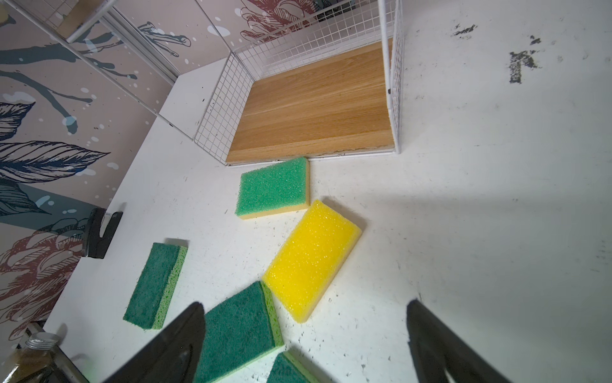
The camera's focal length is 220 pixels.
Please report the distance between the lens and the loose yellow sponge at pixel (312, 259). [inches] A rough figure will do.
10 in
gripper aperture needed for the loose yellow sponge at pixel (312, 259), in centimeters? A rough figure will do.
7 cm
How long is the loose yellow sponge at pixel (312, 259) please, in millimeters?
114 mm
